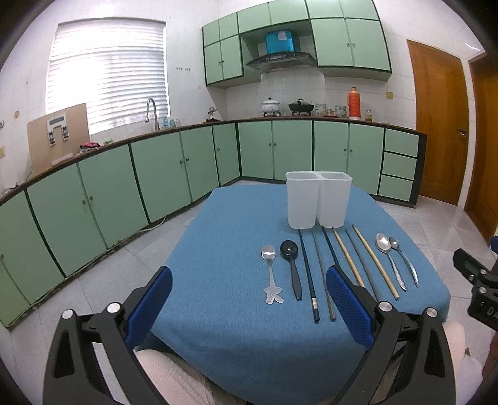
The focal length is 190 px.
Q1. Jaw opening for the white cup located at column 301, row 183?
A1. 6.7 centimeters

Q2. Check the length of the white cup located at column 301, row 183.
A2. 13.8 centimeters

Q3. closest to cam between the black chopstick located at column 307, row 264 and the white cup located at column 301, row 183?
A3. The black chopstick

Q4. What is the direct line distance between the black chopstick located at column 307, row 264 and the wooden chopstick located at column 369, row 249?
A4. 14.8 centimeters

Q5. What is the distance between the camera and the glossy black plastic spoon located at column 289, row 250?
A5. 35.1 centimeters

